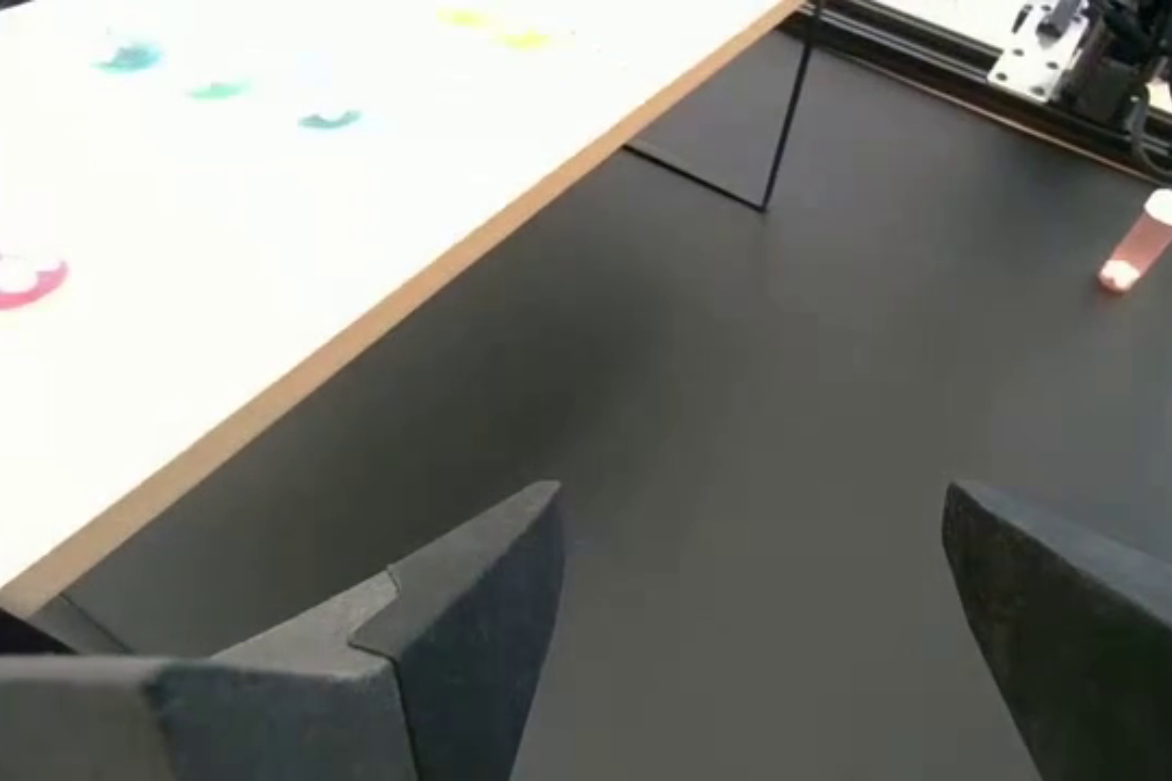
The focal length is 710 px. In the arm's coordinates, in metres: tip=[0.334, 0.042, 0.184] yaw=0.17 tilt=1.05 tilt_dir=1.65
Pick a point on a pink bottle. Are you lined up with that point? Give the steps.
Pink bottle: pixel (1168, 213)
Going straight down, the gripper lands at: (632, 775)
Error right in the image ≈ 0.294 m
Error up in the image ≈ 0.289 m
Image right, in the arm's axes = (cos(yaw), sin(yaw)) = (cos(0.17), sin(0.17)) = (0.986, 0.169)
Image up, in the arm's axes = (-sin(yaw), cos(yaw)) = (-0.169, 0.986)
Move = error right · image right + error up · image up = 0.294 · (0.986, 0.169) + 0.289 · (-0.169, 0.986) = (0.241, 0.335) m
Target = tip + move = (0.334, 0.042) + (0.241, 0.335) = (0.575, 0.377) m
Length of the move = √(0.241² + 0.335²) = 0.413 m
Lined up (within 0.02 m)? 0.413 ≥ 0.02, so no
